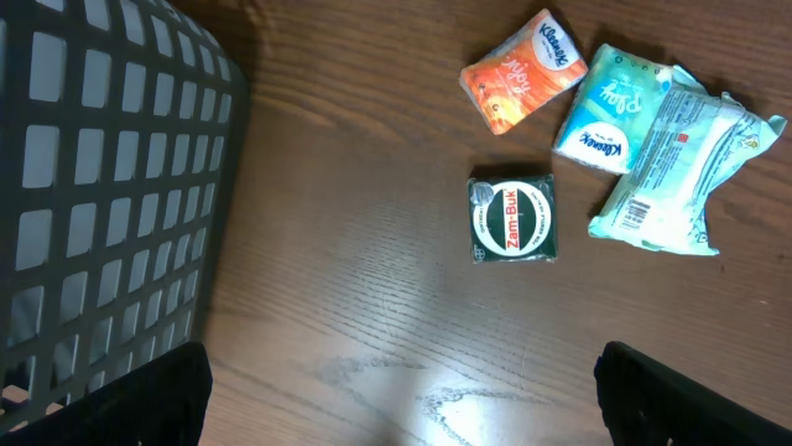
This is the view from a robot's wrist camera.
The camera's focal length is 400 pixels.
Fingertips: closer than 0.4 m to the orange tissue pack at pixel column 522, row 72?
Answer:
yes
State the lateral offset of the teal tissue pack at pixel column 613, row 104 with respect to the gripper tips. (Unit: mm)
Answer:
right: 143 mm
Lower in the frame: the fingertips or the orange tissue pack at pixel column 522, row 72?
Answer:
the fingertips
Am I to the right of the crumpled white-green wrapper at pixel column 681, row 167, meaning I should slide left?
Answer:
no
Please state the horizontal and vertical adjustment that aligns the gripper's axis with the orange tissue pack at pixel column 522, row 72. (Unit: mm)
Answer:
right: 83 mm; up: 45 mm
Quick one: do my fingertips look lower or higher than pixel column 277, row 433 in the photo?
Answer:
higher
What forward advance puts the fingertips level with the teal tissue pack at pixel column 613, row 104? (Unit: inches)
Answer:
8.0 in
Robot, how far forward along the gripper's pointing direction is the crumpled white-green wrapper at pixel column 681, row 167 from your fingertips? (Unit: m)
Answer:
0.178 m
